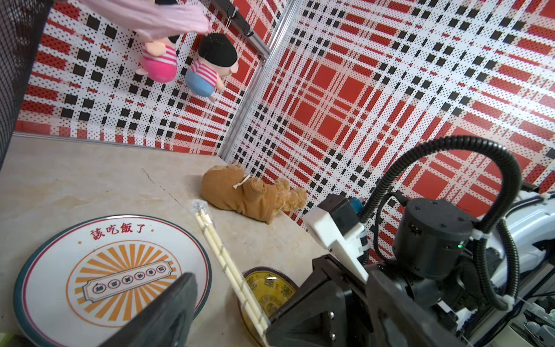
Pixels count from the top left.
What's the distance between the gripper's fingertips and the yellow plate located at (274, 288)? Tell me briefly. The yellow plate located at (274, 288) is 325 millimetres away.
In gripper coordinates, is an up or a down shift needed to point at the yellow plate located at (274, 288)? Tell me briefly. Move the gripper down.
